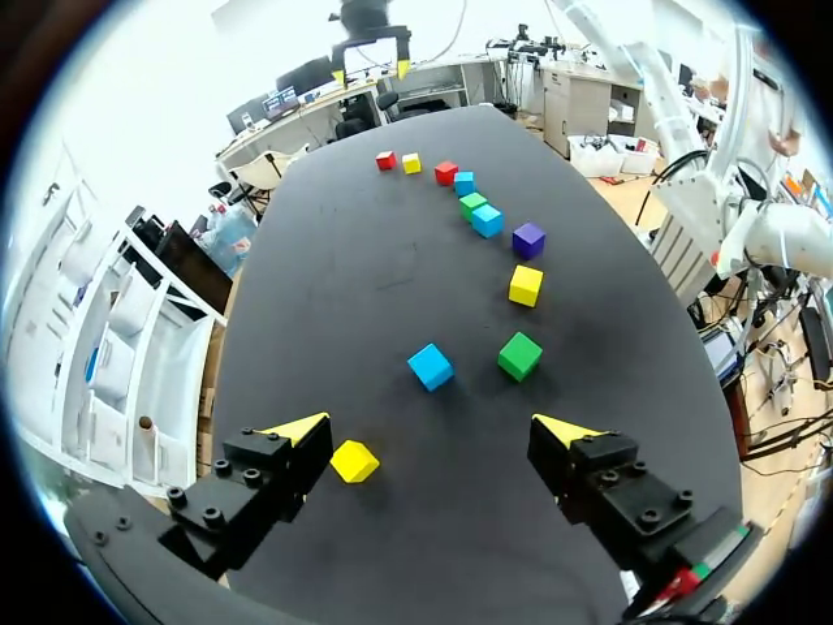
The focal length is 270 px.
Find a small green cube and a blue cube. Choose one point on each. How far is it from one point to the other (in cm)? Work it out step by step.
Small green cube: pixel (518, 357), depth ≈ 24.2 cm
Blue cube: pixel (432, 367), depth ≈ 25.4 cm
Offset across the image ≈ 8.0 cm
Depth offset = 25.4 - 24.2 = 1.2 cm
Distance = √(offset across the image² + depth offset²) = √(8.0² + 1.2²) = 8.1 cm
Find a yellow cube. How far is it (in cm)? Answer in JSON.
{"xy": [525, 287], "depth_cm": 27.7}
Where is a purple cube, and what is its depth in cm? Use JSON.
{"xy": [527, 240], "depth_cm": 30.8}
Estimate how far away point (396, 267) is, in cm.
36.7
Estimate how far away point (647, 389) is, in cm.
21.7
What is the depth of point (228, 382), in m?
0.329
